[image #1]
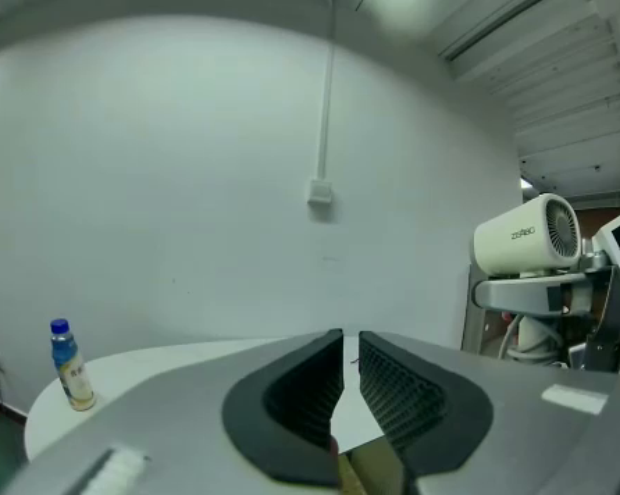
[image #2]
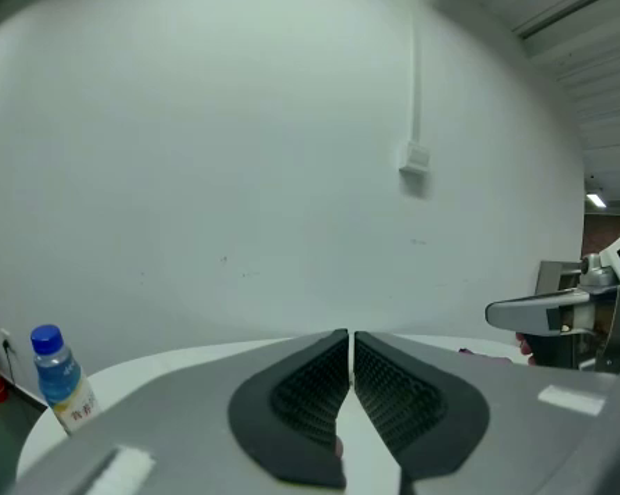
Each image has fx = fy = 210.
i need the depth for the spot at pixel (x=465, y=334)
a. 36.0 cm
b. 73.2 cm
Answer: b
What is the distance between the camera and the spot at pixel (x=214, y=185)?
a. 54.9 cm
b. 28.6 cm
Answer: a
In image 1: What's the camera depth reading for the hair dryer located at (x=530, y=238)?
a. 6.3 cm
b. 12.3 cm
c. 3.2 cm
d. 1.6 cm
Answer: b
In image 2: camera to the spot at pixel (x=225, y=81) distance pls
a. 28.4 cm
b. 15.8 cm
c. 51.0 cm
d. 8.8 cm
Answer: c
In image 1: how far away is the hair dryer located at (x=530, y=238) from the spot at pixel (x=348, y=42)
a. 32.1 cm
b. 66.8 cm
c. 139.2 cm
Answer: c
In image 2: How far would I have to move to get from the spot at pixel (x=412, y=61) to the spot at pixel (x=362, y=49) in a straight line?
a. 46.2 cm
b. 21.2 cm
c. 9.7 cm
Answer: b
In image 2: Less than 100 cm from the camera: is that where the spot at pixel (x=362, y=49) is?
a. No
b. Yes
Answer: b
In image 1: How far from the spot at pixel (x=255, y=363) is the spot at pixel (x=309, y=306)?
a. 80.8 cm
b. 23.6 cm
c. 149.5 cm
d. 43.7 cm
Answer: a
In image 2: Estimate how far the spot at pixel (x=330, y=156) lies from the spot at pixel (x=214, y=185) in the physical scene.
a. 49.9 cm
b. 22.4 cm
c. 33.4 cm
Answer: c
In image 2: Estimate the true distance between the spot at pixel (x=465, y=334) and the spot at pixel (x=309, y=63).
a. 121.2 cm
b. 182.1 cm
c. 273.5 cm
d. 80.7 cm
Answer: a
